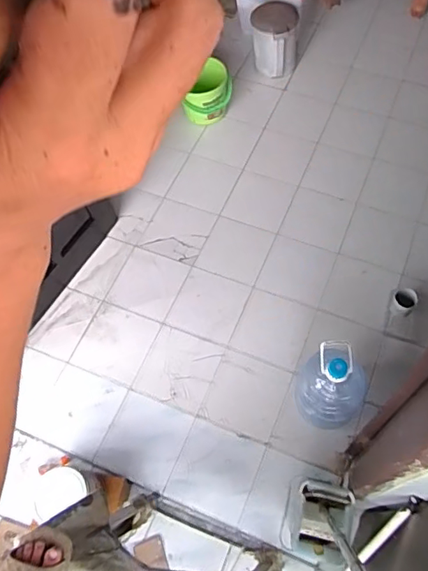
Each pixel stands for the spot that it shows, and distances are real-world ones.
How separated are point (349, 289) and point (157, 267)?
880 mm

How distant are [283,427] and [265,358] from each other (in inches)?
11.35

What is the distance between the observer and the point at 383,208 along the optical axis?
2.398 meters

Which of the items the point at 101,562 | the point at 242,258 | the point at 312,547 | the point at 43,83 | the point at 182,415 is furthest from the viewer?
the point at 242,258

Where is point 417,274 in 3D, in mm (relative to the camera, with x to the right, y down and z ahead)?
(921, -56, 2217)

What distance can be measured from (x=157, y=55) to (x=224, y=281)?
2.172m

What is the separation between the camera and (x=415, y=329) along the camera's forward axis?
203.6cm

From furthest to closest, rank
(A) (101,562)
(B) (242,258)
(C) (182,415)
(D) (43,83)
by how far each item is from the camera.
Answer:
1. (B) (242,258)
2. (C) (182,415)
3. (A) (101,562)
4. (D) (43,83)

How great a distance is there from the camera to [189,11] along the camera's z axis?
12.0 cm

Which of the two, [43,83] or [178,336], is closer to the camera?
[43,83]

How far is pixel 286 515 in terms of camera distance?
5.742 feet

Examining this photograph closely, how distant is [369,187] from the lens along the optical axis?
2.483 m

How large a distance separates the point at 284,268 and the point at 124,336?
2.505 ft

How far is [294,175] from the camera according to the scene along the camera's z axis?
2.518 m

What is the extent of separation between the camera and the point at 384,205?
2.399m

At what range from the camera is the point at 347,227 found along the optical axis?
7.720ft

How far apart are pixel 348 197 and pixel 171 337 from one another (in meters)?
1.106

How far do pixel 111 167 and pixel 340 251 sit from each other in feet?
7.242

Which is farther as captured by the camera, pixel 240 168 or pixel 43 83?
pixel 240 168

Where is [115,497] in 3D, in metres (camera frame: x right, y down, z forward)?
(-0.352, 0.767, 1.954)

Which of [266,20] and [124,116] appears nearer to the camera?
[124,116]

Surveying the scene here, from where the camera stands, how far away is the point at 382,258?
2221 millimetres

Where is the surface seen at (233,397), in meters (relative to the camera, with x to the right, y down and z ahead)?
(0.085, 0.445, 2.095)
